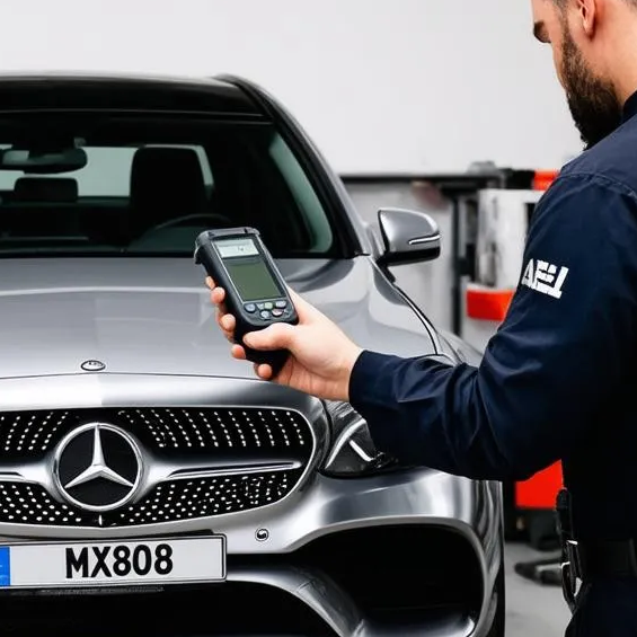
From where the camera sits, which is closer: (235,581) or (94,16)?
(235,581)

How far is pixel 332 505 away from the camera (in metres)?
3.37

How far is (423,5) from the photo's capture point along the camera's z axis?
8636 mm

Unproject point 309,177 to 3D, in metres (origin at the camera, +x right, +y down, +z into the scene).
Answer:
(-0.02, -0.33, 4.45)

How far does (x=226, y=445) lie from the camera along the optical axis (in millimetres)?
3375

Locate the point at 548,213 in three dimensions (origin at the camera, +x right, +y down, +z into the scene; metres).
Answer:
(0.21, -0.10, 1.72)

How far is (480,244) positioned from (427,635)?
423 cm

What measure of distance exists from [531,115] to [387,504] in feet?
18.4

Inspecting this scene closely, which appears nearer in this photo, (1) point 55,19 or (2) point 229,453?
(2) point 229,453

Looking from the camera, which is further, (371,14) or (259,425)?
(371,14)

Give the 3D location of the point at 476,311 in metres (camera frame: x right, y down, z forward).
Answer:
(0.61, -0.03, 7.29)

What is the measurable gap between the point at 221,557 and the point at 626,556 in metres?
1.61

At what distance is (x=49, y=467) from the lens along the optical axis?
3290mm

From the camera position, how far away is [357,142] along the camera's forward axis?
28.3 ft

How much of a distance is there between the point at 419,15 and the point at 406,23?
0.07 metres

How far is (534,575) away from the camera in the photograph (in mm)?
5705

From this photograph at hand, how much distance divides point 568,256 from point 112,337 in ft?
6.22

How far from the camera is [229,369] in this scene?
3.40m

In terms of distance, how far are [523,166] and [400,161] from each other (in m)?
0.59

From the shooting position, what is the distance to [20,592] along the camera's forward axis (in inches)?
128

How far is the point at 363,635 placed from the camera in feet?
11.2
